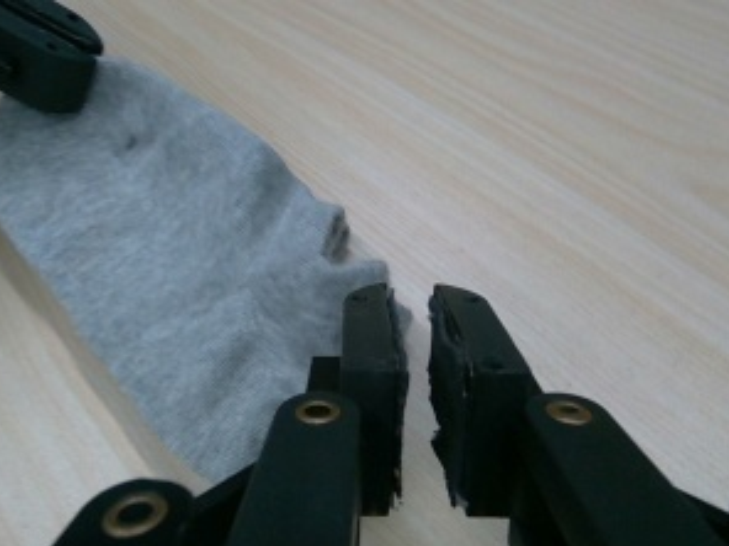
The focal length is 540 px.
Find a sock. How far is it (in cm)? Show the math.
Location: (176, 259)
Edges: (73, 322), (280, 160)
Apparent size = sqrt((280 - 73)**2 + (322 - 160)**2) = 263 px
Physical size ~ 7.7 cm
Distance from the camera = focal length * physical size / apparent size = 540 * 7.7 / 263 = 15.8 cm
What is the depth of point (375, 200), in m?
0.189
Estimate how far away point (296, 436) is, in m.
0.063
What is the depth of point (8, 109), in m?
0.167
